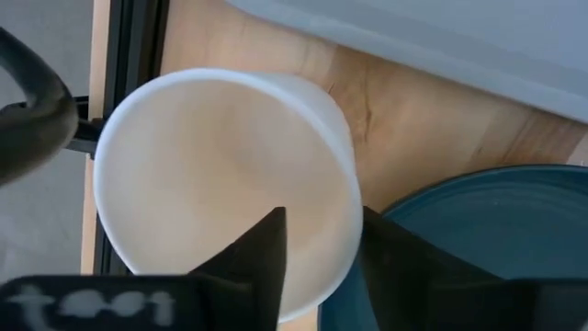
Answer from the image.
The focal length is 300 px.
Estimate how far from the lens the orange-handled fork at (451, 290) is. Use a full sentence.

I don't see an orange-handled fork.

Locate a white cup and estimate the distance from the camera (inches).

(225, 184), 5.9 inches

What's the range from the camera to the spot at pixel (519, 245)? Use a full sentence.

The spot at pixel (519, 245) is at a depth of 6.1 inches.

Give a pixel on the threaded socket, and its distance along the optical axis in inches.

This photo doesn't show any threaded socket.

